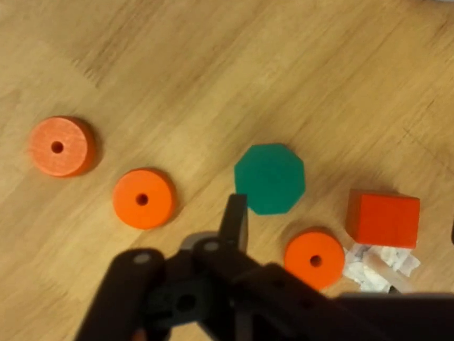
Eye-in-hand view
Prompt: Wider than 80 mm? I mean the green block near (270, 167).
Response: No

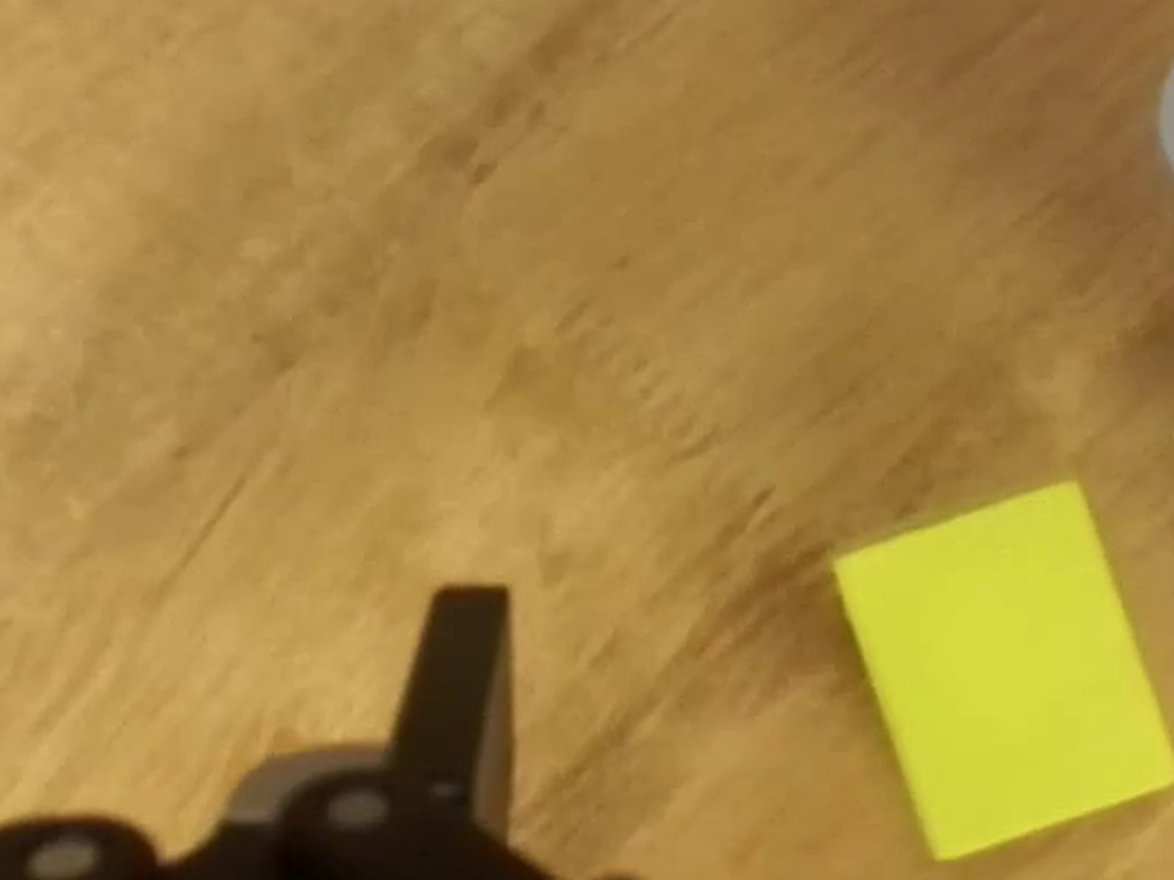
Prompt: Wider than 12 mm? I mean the yellow block near (977, 600).
Response: Yes

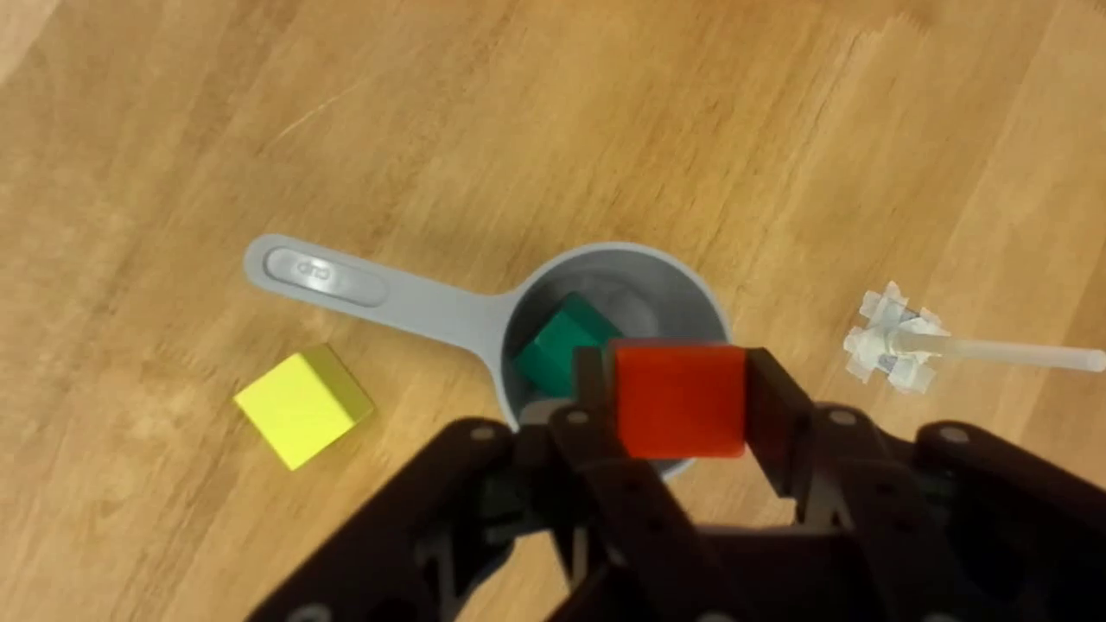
Prompt: Wider than 30 mm? I mean the handle near (308, 273).
Response: No

